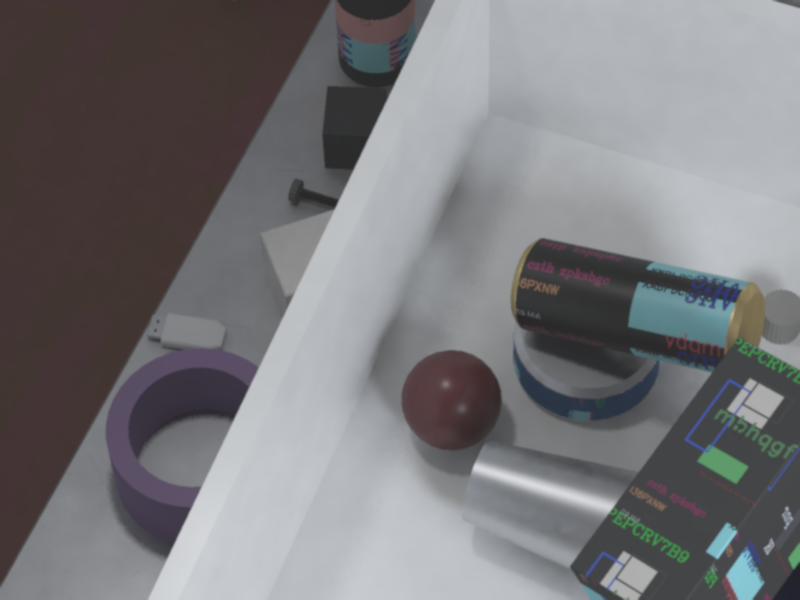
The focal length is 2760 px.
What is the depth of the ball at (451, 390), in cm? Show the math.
True span ≈ 5.6 cm
Endpoints: (451, 350), (451, 450)
Span in the image = 450 - 350 = 100 px
Depth = focal length · true span / span in the image = 2760 · 5.6 / 100 = 154.6 cm
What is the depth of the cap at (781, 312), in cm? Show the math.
True span ≈ 3.1 cm
Endpoints: (780, 344), (783, 290)
Span in the image = √((783 - 780)² + (344 - 290)²) = 54 px
Depth = focal length · true span / span in the image = 2760 · 3.1 / 54 = 158.4 cm
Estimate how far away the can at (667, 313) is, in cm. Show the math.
True span ≈ 13.9 cm
Endpoints: (513, 280), (761, 333)
Span in the image = √((761 - 513)² + (333 - 280)²) = 254 px
Depth = focal length · true span / span in the image = 2760 · 13.9 / 254 = 151.0 cm
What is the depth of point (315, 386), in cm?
148.3
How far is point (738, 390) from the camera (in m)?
1.376
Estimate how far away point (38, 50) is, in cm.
249.5
